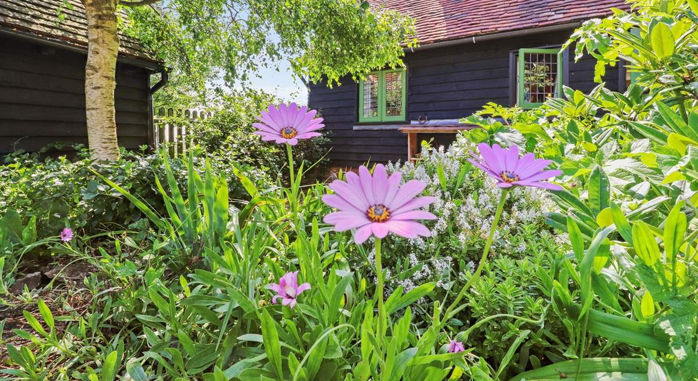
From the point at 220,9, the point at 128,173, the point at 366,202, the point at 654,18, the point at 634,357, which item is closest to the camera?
the point at 366,202

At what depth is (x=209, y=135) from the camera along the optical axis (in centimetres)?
714

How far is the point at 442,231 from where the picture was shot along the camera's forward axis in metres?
1.04

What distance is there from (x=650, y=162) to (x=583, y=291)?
0.92ft

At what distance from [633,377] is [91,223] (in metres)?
2.28

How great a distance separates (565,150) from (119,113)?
6.36 m

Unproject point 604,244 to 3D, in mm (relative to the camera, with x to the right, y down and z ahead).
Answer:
(386, 81, 587)

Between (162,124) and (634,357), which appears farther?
(162,124)

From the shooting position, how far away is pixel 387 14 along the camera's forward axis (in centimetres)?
565

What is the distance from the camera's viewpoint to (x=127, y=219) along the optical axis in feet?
6.67

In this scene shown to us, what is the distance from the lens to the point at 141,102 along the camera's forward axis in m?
6.27

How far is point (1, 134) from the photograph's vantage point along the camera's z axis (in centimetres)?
455

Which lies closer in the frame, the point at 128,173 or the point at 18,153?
the point at 128,173

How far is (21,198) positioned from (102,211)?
0.38 meters

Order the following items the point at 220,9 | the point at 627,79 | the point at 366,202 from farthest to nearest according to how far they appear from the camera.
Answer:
the point at 627,79 → the point at 220,9 → the point at 366,202

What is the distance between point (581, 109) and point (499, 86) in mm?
6723

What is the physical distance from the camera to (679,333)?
480 millimetres

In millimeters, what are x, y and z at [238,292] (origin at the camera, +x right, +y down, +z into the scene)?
(-202, 188, 712)

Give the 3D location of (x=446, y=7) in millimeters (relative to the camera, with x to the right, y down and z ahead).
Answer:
(2150, -4043, 8570)

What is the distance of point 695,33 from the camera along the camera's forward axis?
94 centimetres

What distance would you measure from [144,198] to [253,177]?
638mm

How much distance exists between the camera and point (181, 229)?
1237 mm

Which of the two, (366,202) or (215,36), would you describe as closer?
(366,202)
